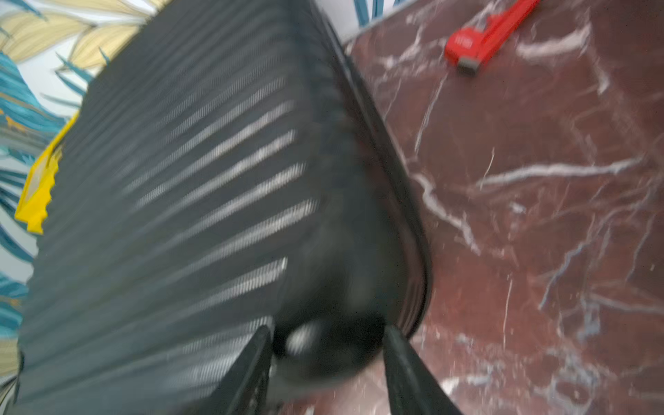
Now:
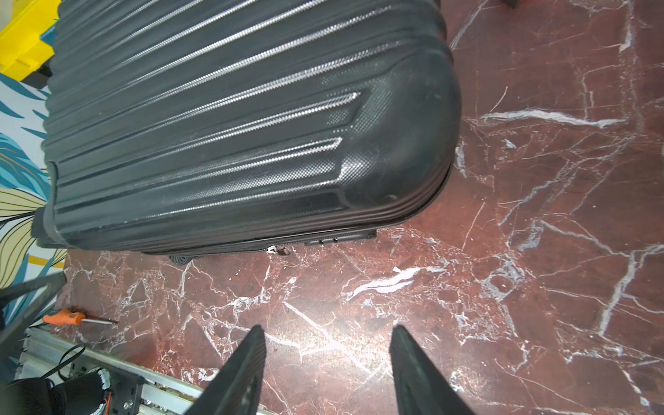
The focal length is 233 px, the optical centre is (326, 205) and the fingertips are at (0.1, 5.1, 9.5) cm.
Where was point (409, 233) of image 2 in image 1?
[434, 332]
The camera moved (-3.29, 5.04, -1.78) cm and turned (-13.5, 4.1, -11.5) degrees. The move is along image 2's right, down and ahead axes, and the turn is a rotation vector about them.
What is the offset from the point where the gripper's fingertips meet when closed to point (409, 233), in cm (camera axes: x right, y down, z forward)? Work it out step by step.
Match in image 1: (434, 332)
Lens distortion: small, but non-square pixels can throw off triangulation
Estimated depth ≈ 30.2 cm
Right of the camera ≈ 10.8 cm
Down from the camera ≈ 3.4 cm
From the fingertips = (right, down, depth) - fingertips = (10.8, 3.4, 30.2) - (0.1, 5.1, 9.5) = (10.7, -1.7, 20.7) cm
Between the fingers? no
